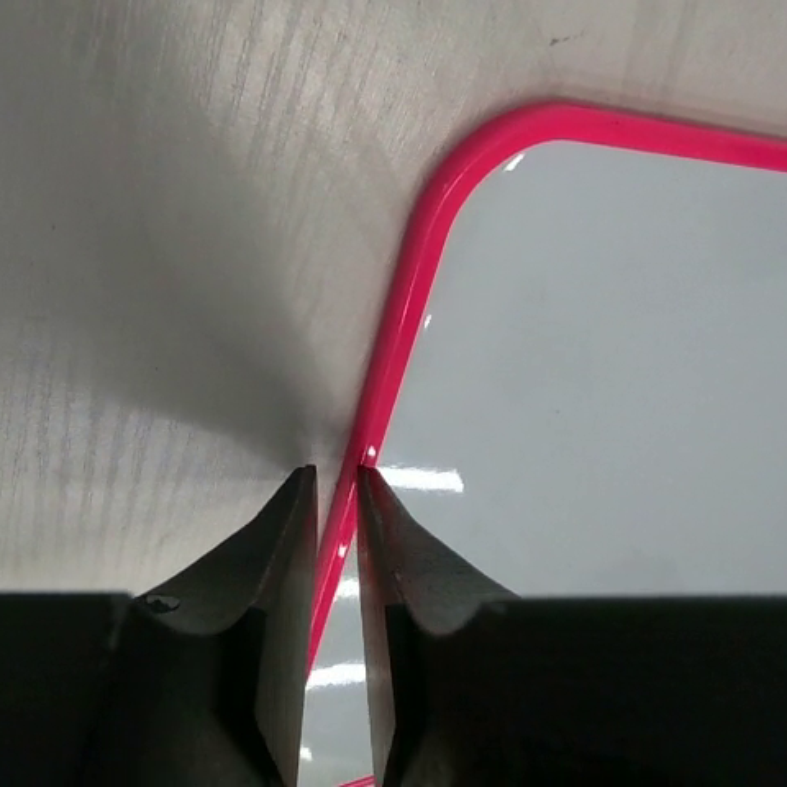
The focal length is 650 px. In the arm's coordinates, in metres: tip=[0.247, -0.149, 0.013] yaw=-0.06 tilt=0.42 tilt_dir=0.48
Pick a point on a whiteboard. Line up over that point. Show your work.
Whiteboard: at (633, 377)
Spot straight below the gripper: (328, 468)
Error right in the image ≈ 0.085 m
Error up in the image ≈ 0.006 m
Image right, in the arm's axes = (cos(yaw), sin(yaw)) = (cos(-0.06), sin(-0.06)) = (0.998, -0.060)
Image up, in the arm's axes = (-sin(yaw), cos(yaw)) = (0.060, 0.998)
Move = error right * image right + error up * image up = 0.085 * (0.998, -0.060) + 0.006 * (0.060, 0.998) = (0.085, 0.001) m
Goal = tip + move = (0.247, -0.149) + (0.085, 0.001) = (0.332, -0.148) m
Distance to move = sqrt(0.085^2 + 0.001^2) = 0.085 m
Lined up already (within 0.02 m)? 0.085 >= 0.02, so no
